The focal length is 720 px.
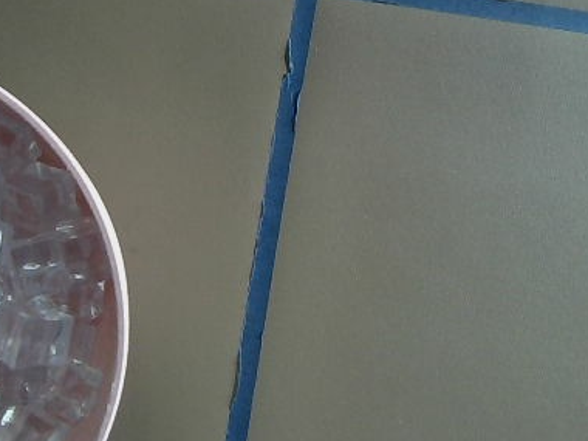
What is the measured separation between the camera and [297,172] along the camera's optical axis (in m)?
0.34

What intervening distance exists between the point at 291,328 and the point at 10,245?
13.6 cm

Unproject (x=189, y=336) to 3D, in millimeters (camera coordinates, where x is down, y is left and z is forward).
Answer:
(56, 51, 348)

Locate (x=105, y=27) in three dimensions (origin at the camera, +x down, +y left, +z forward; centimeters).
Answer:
(-9.3, 9.0, 33.3)

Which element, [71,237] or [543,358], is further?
[543,358]

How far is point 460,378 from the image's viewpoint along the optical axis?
35.3 centimetres

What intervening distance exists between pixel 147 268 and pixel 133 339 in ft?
0.12

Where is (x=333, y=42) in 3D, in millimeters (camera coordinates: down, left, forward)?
(-85, -19, 337)

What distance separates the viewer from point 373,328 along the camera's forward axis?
1.148 ft

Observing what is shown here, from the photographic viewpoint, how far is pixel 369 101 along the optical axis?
0.34m

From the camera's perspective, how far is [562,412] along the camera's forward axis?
35.6 centimetres

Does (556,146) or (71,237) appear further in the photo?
(556,146)

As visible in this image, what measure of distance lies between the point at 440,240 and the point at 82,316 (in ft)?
0.55

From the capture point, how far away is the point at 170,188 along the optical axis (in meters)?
0.34

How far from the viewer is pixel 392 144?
0.34 meters

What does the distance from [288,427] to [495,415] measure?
10.0 centimetres

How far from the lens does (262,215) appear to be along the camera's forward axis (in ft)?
1.13

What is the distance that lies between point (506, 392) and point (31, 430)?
0.716 ft

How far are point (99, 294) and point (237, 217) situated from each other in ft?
0.26

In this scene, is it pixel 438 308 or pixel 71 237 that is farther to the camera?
pixel 438 308

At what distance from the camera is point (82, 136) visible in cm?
33.8
